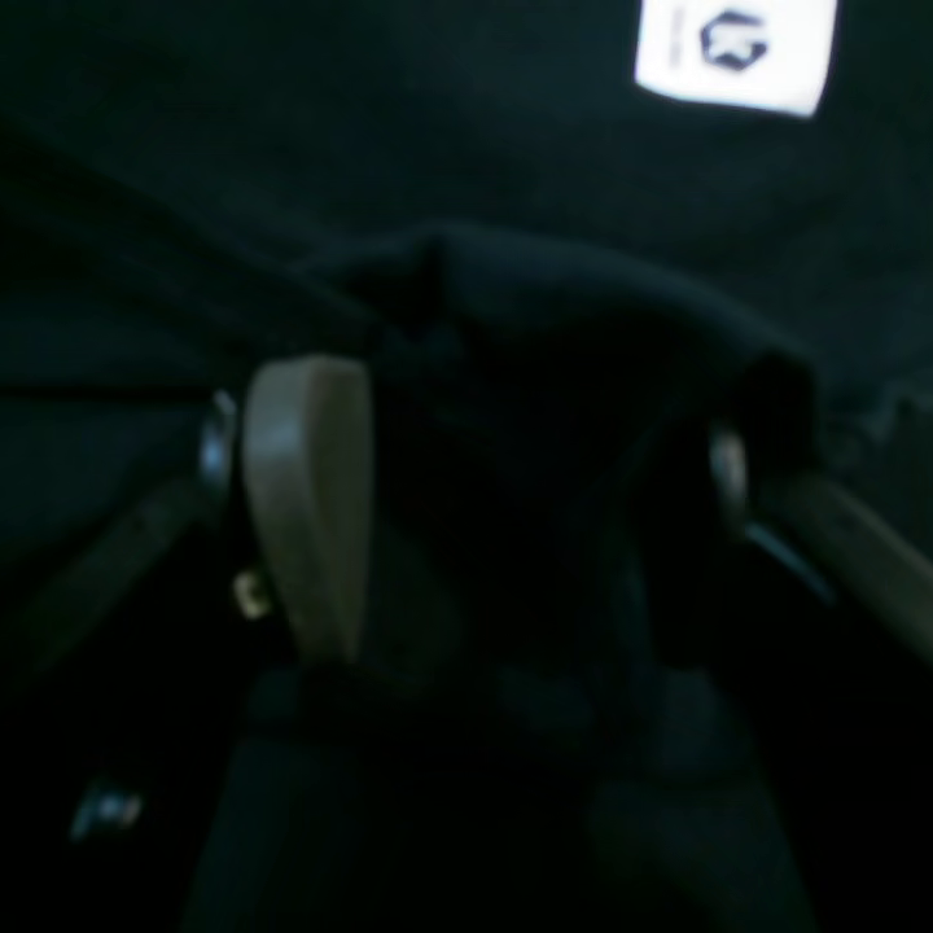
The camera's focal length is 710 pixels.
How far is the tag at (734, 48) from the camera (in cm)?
12.6
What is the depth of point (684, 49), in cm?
12.2
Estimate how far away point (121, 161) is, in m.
0.114
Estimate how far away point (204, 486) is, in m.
0.081
